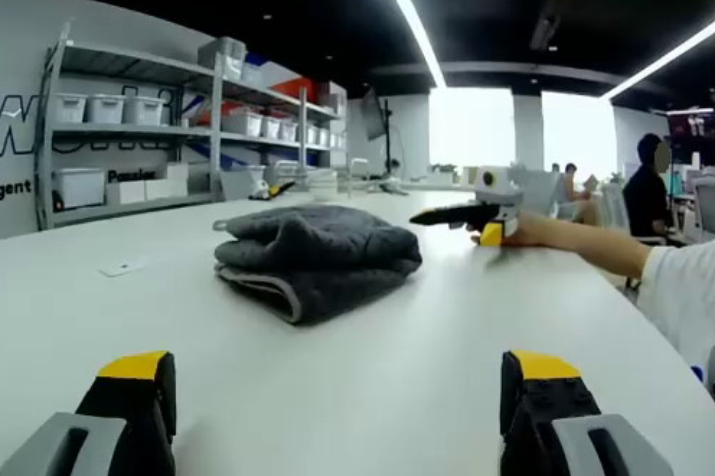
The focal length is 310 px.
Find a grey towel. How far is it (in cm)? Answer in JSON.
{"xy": [316, 260], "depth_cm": 25.5}
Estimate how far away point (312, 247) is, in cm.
24.7
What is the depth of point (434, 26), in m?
3.619
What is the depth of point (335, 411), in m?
0.132
